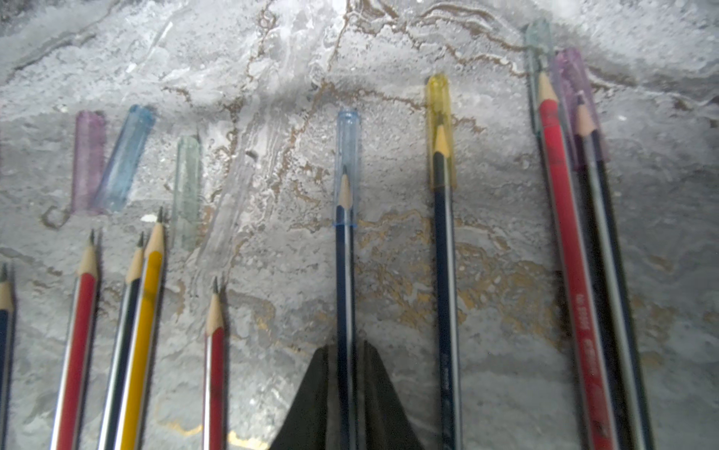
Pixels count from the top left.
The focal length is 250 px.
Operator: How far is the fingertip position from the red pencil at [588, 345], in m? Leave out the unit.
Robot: 0.08
